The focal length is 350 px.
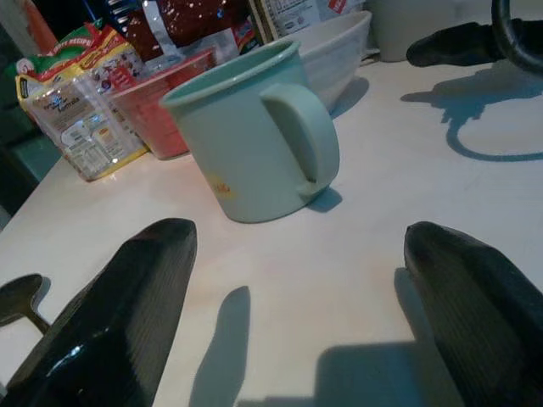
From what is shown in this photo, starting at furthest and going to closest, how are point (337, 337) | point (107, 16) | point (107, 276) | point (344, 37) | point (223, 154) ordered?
1. point (107, 16)
2. point (344, 37)
3. point (223, 154)
4. point (337, 337)
5. point (107, 276)

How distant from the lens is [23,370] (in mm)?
55

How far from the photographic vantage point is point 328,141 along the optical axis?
0.155m

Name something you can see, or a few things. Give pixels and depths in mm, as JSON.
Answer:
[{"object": "green mug", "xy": [255, 140], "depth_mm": 170}]

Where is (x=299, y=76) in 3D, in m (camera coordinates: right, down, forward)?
(0.013, -0.063, 0.172)

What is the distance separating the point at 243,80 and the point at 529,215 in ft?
0.427

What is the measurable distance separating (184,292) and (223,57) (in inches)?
14.99

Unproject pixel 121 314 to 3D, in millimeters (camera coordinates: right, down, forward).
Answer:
(-27, 19, 60)

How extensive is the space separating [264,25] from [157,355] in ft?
1.345

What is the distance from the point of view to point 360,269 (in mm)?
142

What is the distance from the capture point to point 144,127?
36.1cm

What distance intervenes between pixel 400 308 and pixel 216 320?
0.247ft

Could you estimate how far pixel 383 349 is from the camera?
11.0 centimetres

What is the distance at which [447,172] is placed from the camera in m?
0.174

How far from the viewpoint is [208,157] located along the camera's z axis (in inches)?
6.99

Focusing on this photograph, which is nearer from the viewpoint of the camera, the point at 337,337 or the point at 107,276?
the point at 107,276

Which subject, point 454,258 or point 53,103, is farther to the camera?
point 53,103

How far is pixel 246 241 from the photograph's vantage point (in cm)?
19.1
